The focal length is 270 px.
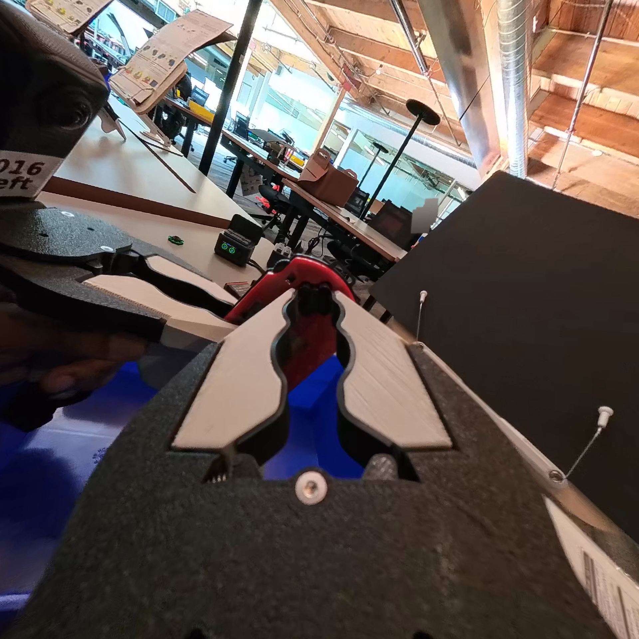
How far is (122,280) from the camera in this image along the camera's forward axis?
0.141 metres

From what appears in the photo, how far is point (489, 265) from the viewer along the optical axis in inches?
15.26

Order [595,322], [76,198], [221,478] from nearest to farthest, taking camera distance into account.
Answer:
[221,478] < [595,322] < [76,198]

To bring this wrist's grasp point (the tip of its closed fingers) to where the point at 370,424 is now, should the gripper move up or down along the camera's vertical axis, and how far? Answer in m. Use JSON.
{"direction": "down", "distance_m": 0.041}

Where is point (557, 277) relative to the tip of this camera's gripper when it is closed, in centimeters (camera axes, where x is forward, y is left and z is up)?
(19.3, -30.6, 4.0)

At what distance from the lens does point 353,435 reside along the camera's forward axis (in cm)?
7.3

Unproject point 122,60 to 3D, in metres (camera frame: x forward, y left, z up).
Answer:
(3.777, 2.778, 3.650)

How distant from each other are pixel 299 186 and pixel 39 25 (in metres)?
2.410

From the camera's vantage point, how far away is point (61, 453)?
8.15 inches

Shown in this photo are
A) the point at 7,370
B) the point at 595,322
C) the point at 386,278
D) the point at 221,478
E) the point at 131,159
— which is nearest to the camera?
the point at 221,478

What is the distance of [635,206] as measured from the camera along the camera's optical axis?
453.2 centimetres

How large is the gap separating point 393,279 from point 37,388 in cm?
42.5

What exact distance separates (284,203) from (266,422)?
3060 mm

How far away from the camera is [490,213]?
16.27 inches

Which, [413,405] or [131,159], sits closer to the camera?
[413,405]

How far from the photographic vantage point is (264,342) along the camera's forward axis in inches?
3.78

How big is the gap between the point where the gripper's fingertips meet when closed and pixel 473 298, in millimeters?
318

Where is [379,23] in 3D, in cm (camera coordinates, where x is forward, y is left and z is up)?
(459.0, -103.4, 506.9)

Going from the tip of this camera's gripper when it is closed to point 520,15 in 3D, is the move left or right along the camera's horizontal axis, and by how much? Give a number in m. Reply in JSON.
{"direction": "right", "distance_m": 1.652}

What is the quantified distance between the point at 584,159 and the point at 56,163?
273.21 inches

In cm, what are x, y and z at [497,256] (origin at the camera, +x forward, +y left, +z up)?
(38.6, -25.6, 9.0)

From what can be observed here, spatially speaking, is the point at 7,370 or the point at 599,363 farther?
the point at 599,363

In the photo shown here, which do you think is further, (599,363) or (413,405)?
(599,363)

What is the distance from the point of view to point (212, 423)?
0.068 meters

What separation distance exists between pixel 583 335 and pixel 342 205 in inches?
96.07

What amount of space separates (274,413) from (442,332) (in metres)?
0.366

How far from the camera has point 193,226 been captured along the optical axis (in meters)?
0.665
